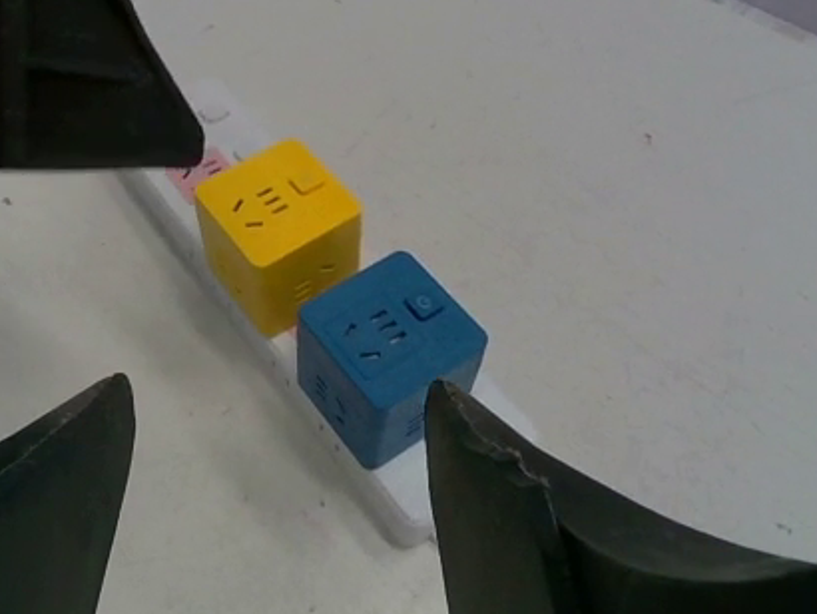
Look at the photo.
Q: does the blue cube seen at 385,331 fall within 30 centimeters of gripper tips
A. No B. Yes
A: B. Yes
